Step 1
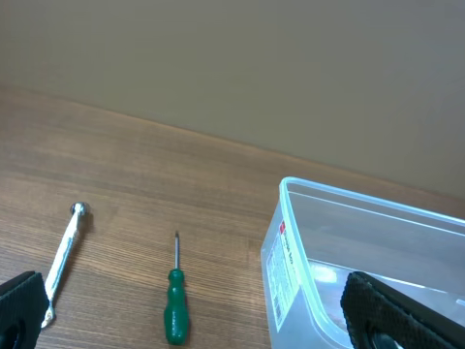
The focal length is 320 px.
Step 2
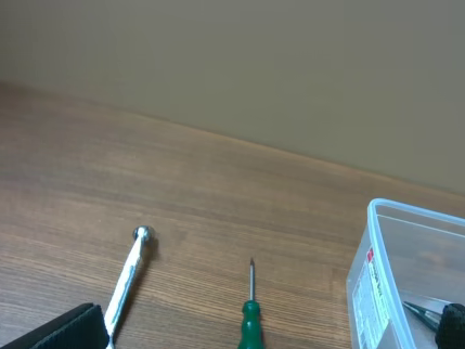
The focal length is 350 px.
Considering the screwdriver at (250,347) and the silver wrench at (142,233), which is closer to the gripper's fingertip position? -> screwdriver
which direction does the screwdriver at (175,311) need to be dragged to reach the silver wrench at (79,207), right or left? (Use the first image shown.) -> left
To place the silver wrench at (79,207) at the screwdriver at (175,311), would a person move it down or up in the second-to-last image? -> down
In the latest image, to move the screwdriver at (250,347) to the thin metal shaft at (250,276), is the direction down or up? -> up
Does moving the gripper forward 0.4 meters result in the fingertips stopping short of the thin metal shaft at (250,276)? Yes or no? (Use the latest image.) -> no
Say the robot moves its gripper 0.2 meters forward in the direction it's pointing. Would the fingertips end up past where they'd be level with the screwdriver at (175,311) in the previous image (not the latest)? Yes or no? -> yes
